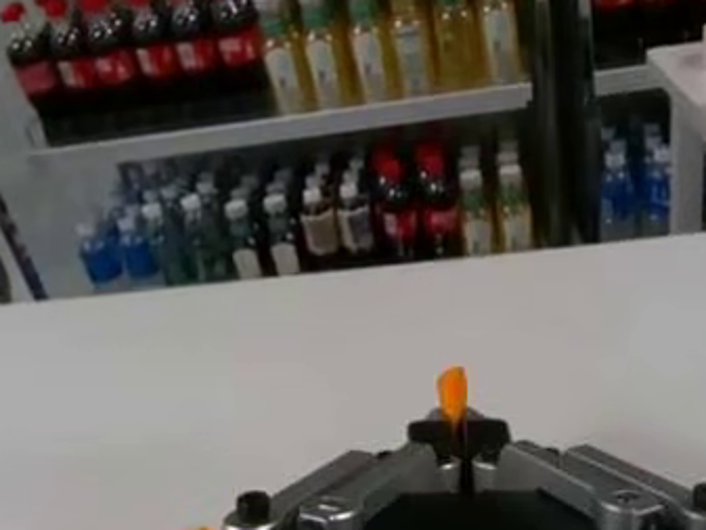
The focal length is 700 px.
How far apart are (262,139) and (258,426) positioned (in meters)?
0.883

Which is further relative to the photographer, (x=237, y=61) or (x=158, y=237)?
(x=158, y=237)

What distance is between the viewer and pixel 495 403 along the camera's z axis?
0.343 m

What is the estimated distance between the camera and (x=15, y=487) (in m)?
0.370

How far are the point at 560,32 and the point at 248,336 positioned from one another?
2.528 feet

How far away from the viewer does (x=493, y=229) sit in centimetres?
122.6

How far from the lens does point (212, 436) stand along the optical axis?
0.370m

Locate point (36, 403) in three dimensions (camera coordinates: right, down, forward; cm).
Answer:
(-18.5, 8.2, 43.4)

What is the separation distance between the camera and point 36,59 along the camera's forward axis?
122.0 cm

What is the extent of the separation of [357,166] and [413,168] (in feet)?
0.417

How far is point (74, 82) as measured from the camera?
3.996 feet

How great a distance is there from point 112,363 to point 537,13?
78.3cm

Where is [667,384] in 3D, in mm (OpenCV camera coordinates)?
(156, 59, 326)

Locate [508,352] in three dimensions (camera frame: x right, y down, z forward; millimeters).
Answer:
(86, 49, 376)

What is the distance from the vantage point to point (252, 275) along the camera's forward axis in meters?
1.321

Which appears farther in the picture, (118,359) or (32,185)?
(32,185)

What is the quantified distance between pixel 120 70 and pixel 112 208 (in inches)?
12.77

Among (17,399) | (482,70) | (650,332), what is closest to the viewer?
(650,332)

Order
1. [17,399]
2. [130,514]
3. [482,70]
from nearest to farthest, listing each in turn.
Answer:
1. [130,514]
2. [17,399]
3. [482,70]

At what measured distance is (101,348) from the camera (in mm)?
476

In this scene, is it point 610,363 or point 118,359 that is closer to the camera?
point 610,363

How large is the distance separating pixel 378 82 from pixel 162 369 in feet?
2.658

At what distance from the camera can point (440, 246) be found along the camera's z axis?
1245mm
